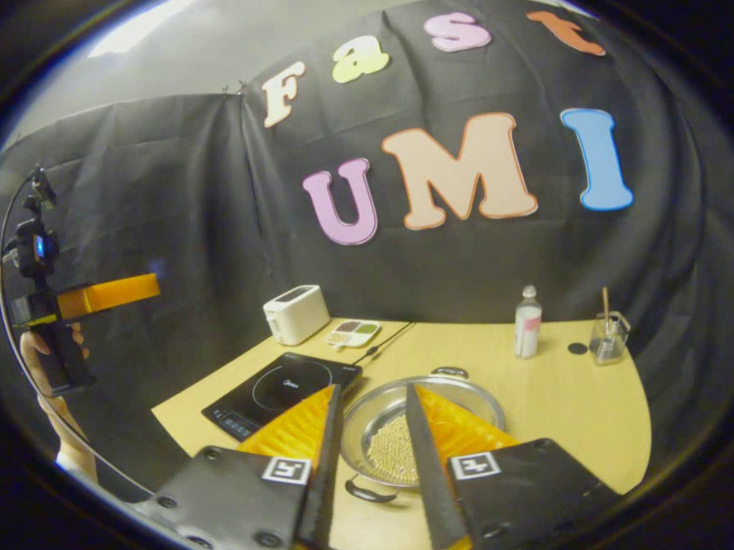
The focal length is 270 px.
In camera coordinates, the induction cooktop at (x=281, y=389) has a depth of 53.6 centimetres.
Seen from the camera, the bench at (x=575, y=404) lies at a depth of 32.6 centimetres.
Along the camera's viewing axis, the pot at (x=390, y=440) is 39.0 centimetres out.
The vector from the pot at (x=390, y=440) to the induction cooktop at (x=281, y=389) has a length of 28.1 centimetres.
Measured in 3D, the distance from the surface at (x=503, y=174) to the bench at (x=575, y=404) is 61.4 centimetres.
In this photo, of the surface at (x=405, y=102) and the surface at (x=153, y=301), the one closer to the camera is the surface at (x=405, y=102).
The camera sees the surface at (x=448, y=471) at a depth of 6.0 centimetres.
